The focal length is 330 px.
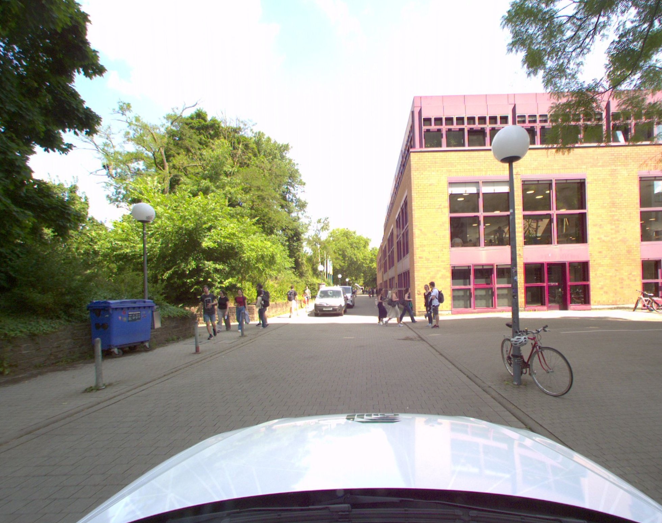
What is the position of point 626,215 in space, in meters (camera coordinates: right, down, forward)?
(16.51, -2.57, 16.76)

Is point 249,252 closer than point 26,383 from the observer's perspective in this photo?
No

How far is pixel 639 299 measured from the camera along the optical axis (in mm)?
15077

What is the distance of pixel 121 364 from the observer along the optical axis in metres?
7.25

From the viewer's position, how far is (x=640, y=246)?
54.1 feet

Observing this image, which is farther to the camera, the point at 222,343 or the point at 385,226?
the point at 385,226

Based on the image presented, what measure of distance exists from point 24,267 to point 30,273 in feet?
0.61

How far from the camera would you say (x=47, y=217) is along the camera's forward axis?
9.77 m

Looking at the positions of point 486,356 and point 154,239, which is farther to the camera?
point 154,239

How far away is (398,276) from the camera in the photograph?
2754 cm

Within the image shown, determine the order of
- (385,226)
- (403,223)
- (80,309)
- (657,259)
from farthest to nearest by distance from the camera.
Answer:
1. (385,226)
2. (403,223)
3. (657,259)
4. (80,309)

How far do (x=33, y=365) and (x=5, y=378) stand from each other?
103cm

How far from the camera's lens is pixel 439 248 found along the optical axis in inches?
701

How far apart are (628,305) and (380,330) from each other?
15.3 meters

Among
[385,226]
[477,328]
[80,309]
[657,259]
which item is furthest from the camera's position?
[385,226]

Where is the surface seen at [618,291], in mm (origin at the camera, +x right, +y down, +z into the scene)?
(16042, 1584, 16438)

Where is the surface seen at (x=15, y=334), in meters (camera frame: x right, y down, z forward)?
(-6.09, 1.44, 7.05)

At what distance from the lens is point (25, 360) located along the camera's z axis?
7124mm

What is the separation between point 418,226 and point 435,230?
3.29 feet

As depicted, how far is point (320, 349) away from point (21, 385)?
17.7ft

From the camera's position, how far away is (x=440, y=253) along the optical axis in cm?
1778

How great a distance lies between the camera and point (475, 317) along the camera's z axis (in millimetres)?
15025

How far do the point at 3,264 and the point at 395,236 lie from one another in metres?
24.3
